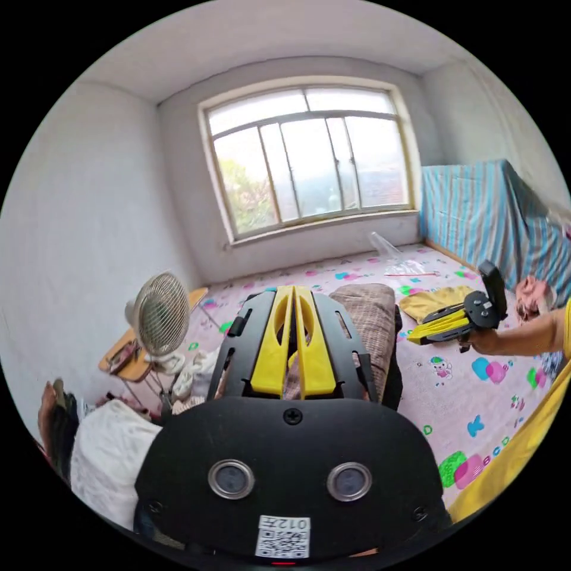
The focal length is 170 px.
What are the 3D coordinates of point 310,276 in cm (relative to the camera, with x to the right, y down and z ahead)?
(30.1, -16.1, 206.7)

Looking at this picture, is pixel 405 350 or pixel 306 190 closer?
pixel 405 350

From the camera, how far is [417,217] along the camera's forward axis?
194.1 cm

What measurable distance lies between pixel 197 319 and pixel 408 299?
2.231 m

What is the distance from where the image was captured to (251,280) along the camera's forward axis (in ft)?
8.090

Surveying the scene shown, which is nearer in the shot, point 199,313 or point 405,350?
point 405,350

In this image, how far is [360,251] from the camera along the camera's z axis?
2.319m

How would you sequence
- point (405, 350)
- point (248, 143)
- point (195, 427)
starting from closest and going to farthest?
point (195, 427)
point (405, 350)
point (248, 143)

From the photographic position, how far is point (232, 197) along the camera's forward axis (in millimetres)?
2158

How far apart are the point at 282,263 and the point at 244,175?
4.616 ft

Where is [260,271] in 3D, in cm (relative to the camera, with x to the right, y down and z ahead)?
(-40.2, -28.4, 257.7)

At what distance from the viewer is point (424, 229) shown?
6.349 ft

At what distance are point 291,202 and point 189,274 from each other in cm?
191.0

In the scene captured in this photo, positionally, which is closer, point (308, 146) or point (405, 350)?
point (405, 350)

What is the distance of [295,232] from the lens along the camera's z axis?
88.27 inches

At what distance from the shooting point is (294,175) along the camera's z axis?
2002mm

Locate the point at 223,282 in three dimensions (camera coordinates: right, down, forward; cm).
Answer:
(-105.9, -11.6, 268.5)

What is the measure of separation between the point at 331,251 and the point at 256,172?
1.570 m

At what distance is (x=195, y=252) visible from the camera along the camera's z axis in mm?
2439

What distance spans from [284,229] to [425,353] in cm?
218.3

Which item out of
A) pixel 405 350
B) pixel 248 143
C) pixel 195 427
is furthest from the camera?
pixel 248 143

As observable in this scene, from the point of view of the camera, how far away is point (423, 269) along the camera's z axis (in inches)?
60.24

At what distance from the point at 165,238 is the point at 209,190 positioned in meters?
0.902
